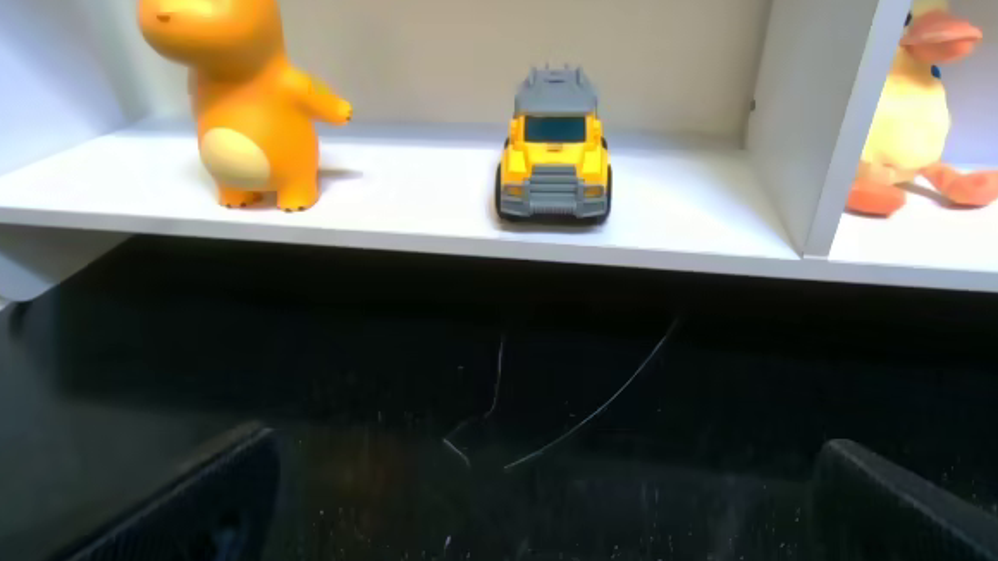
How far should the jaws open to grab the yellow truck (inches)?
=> 2.0in.
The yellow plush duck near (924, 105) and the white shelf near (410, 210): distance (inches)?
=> 11.9in.
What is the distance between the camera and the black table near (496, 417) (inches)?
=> 12.4in.
